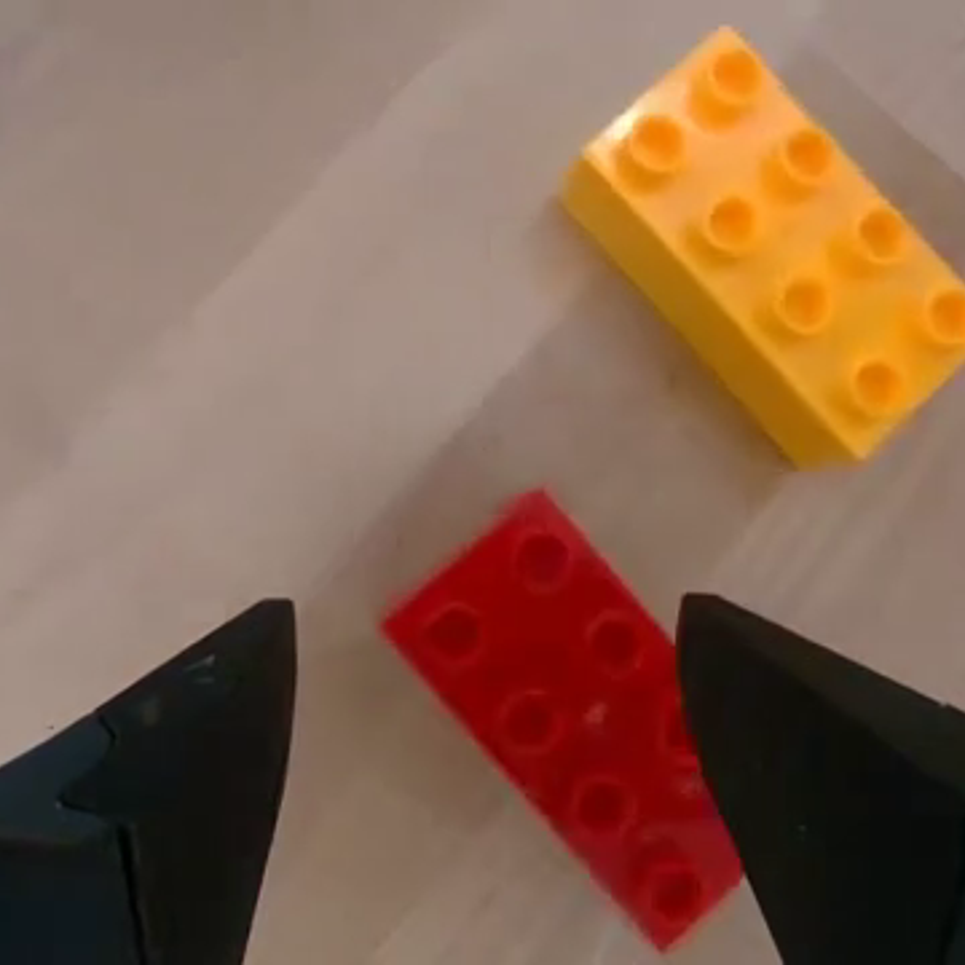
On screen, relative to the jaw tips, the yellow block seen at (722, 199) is higher.
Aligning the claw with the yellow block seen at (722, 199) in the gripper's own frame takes 3.6 centimeters to the right and 5.2 centimeters up.
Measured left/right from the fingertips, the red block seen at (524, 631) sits 0.7 centimeters to the right.
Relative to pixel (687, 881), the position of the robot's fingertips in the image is higher.
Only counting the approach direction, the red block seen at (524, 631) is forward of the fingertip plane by 1.4 centimeters.
